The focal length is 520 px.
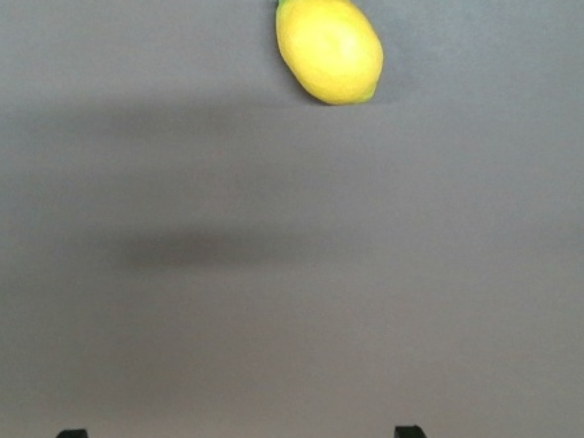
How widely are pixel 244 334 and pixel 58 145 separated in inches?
8.81

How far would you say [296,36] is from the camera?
344mm

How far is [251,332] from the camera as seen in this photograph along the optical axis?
1.514 feet

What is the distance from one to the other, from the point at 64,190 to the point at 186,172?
0.105 m

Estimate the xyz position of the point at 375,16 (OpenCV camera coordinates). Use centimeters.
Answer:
(6.0, -14.6, 38.4)

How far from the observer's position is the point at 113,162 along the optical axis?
1.373ft

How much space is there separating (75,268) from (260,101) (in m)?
0.217

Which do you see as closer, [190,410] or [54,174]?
[54,174]

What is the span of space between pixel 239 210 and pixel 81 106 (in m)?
0.148

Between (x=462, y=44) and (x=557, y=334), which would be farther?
(x=557, y=334)

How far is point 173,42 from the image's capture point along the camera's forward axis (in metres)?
0.391

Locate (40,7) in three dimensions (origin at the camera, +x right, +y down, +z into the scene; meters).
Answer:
(-0.187, -0.157, 0.385)

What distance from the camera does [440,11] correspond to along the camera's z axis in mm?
383

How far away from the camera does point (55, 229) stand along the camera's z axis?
436mm

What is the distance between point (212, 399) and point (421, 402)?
19.7cm

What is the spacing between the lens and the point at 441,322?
456 millimetres

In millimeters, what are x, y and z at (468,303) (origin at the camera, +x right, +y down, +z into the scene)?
(152, 74, 450)

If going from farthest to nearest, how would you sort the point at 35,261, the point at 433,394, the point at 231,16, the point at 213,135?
the point at 433,394 → the point at 35,261 → the point at 213,135 → the point at 231,16

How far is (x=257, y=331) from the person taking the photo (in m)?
0.461

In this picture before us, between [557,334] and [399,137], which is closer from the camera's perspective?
[399,137]

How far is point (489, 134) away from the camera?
16.05 inches

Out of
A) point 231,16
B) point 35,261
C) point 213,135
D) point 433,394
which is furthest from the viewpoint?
point 433,394

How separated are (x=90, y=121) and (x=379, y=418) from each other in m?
0.370
